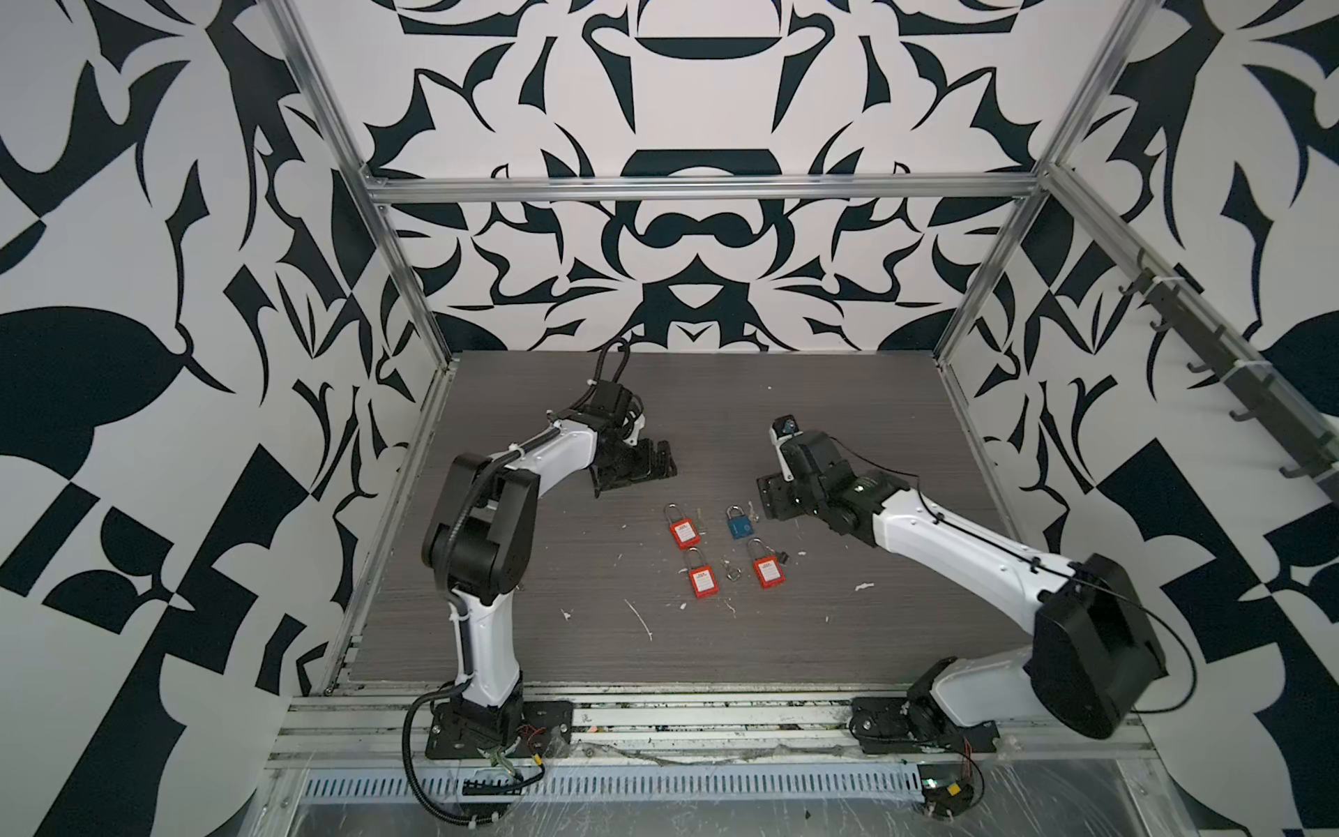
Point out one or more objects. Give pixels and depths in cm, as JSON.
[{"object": "white slotted cable duct", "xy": [824, 779], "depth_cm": 71.8}, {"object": "small electronics board", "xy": [941, 785], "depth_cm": 72.4}]
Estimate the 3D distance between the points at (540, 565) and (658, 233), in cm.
66.7
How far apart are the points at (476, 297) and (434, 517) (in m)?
0.739
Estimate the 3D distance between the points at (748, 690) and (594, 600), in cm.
28.0
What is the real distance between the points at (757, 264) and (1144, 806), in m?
1.030
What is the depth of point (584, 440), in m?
0.710
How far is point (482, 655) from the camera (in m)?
0.593
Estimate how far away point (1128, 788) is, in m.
0.713
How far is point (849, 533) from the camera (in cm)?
61.7
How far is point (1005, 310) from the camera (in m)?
1.080
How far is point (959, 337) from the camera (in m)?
1.219
